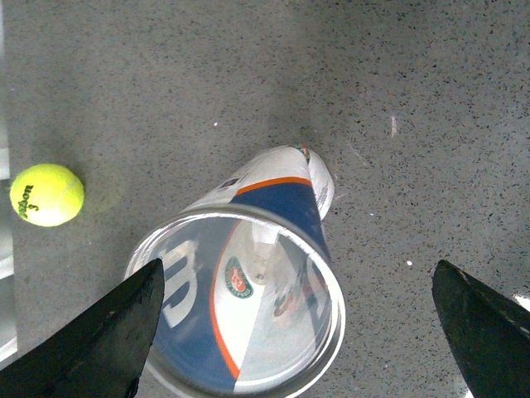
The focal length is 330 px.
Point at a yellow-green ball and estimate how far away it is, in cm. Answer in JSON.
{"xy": [46, 195], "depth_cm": 34.5}
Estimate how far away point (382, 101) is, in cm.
27.4
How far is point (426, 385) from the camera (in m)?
0.307
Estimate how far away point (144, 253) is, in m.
0.110
